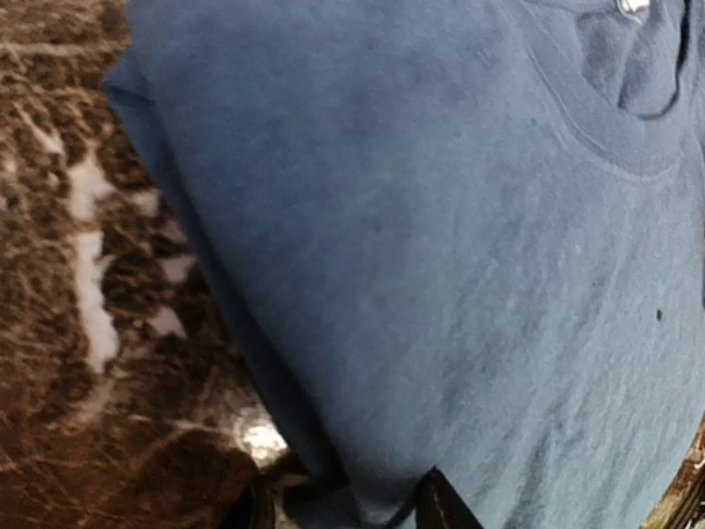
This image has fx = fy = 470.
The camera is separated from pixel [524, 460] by 12 centimeters.
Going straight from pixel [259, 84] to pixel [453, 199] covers 5 centimeters.
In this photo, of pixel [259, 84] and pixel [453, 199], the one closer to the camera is pixel [259, 84].
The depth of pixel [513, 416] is 11 centimeters.
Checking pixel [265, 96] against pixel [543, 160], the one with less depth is pixel [265, 96].
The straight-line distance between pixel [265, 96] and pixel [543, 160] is 8 centimeters.
